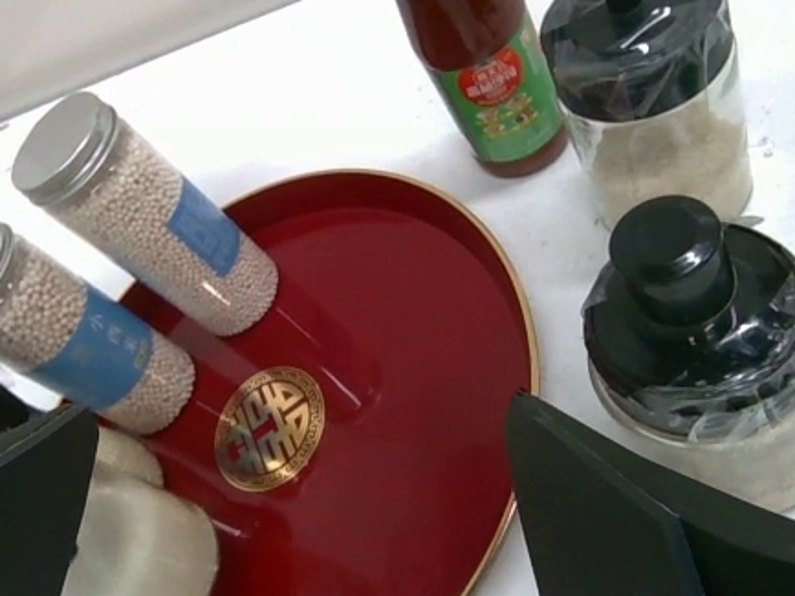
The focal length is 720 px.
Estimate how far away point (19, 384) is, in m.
0.529
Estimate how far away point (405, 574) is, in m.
0.303
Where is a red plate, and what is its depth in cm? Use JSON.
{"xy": [352, 560], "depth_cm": 31.9}
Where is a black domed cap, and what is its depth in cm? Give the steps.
Location: (667, 248)
Edge pixels: (656, 198), (686, 323)
Size in pixels = sqrt((686 - 656)**2 + (323 - 198)**2) = 129 px
Physical size ~ 3.2 cm
Distance from the camera = focal length * physical size / size in pixels = 720 * 3.2 / 129 = 17.9 cm
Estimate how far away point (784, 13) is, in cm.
34.3
